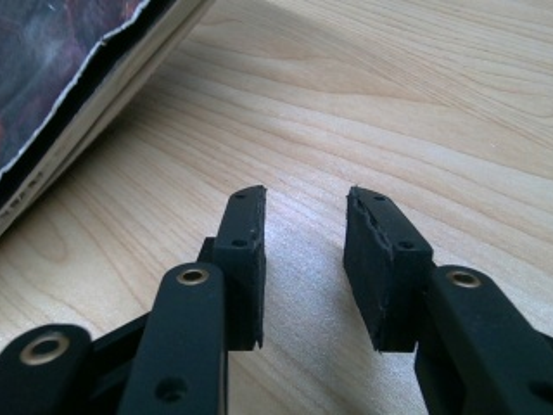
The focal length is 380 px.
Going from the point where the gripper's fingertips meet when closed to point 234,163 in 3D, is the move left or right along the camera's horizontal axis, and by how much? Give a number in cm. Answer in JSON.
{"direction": "left", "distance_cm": 2.4}

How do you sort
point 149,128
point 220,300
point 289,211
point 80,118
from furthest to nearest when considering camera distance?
point 149,128 > point 289,211 > point 80,118 > point 220,300

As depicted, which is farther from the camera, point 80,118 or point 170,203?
point 170,203

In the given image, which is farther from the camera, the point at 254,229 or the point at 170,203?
the point at 170,203

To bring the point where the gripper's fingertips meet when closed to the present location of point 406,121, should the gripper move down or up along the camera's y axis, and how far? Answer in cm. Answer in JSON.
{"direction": "up", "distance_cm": 3.9}

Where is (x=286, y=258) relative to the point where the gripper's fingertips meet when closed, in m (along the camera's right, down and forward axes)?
(-0.006, 0.009, -0.001)

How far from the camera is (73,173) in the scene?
132mm

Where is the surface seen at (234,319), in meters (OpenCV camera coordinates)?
(-0.008, 0.022, 0.072)

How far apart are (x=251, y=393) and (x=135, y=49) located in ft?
0.30

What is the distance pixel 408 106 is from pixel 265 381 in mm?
114

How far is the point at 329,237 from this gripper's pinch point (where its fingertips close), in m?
0.008

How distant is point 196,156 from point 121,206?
1.22 inches

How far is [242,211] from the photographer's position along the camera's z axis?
8.2 centimetres

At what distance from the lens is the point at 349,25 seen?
183 mm

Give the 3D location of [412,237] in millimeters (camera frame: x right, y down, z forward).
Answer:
(26, 6, 72)

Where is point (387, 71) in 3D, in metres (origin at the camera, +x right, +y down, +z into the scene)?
(0.048, -0.058, 0.161)

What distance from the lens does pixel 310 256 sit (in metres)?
0.11

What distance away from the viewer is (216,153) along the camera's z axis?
0.14 m

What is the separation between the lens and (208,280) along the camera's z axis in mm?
64

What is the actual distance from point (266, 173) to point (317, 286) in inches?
1.73

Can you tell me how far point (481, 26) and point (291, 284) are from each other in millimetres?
161

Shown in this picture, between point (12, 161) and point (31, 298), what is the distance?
39mm

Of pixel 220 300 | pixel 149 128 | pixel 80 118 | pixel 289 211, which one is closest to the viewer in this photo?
pixel 220 300

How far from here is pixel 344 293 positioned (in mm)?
105

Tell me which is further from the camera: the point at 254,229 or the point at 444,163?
the point at 444,163

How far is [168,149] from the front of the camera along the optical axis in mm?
138

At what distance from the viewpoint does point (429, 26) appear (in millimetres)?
181
